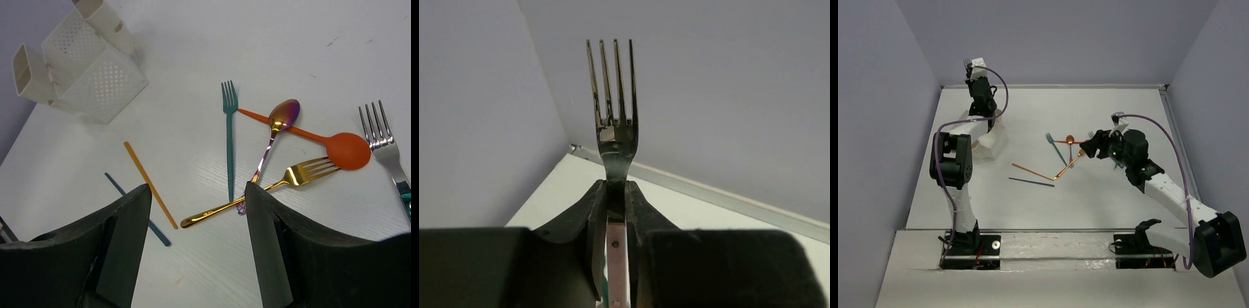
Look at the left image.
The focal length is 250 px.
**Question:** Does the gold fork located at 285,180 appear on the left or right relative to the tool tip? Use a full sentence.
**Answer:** To line up with the gold fork located at 285,180, the gripper must shift right.

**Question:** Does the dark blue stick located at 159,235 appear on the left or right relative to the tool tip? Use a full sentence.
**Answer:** To line up with the dark blue stick located at 159,235, the gripper must shift left.

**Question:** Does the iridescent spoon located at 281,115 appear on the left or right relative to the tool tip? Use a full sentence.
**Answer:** To line up with the iridescent spoon located at 281,115, the gripper must shift right.

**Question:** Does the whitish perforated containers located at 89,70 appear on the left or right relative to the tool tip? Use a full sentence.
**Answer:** To line up with the whitish perforated containers located at 89,70, the gripper must shift left.

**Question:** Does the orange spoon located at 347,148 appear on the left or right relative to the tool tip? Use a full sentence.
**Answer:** To line up with the orange spoon located at 347,148, the gripper must shift right.

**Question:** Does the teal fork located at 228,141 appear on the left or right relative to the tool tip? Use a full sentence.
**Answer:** To line up with the teal fork located at 228,141, the gripper must shift right.

